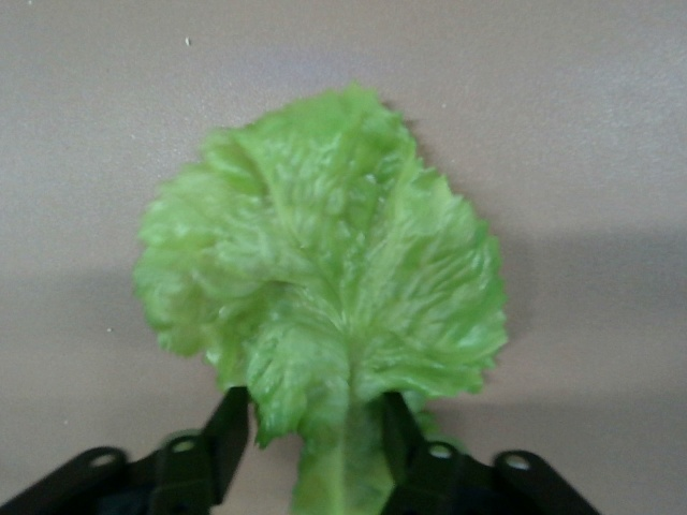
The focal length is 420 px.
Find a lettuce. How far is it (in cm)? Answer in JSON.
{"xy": [316, 260], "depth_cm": 13.3}
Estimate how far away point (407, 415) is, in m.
0.133
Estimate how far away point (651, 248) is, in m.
0.134
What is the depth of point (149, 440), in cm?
18.1
